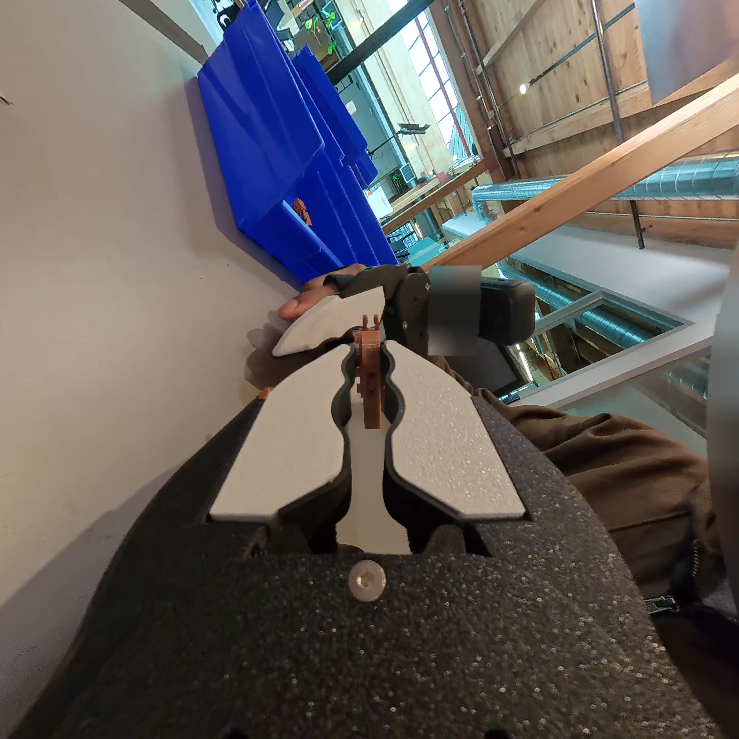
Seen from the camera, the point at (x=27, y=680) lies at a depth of seven centimetres.
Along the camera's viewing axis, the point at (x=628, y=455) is thirty-four centimetres out.
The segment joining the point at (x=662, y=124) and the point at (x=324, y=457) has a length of two hundred thirty-eight centimetres.
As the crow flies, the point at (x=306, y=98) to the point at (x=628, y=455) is sixty-one centimetres.
